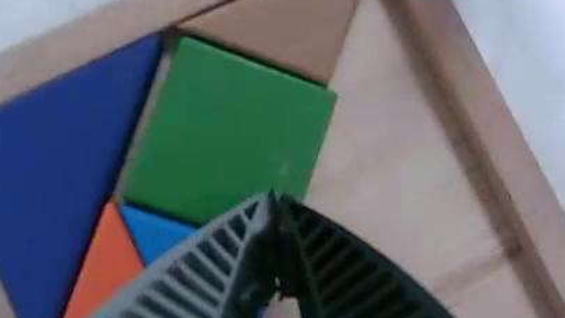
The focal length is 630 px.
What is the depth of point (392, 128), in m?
0.15
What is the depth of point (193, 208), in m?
0.13
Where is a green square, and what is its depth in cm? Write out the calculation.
Pixel: (233, 131)
Edges: (150, 116), (309, 175)
Span in the image = √((309 − 150)² + (175 − 116)²) = 170 px
Actual span ≈ 3.6 cm
Depth = focal length × actual span / span in the image = 630 × 3.6 / 170 = 13.3 cm
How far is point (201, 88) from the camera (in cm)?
13.5
